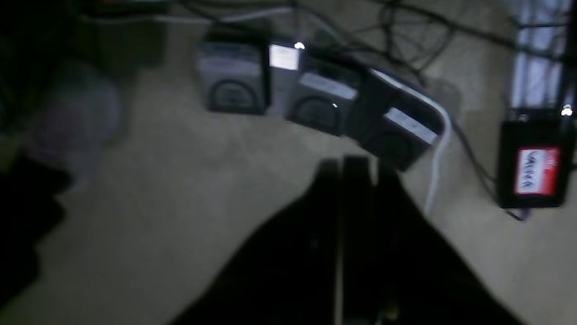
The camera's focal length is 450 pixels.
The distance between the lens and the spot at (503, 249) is 76.4 centimeters.
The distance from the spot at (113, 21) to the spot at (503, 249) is 71.7 centimeters.
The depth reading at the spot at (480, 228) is 75.7 centimeters.
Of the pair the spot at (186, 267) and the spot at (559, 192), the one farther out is the spot at (186, 267).
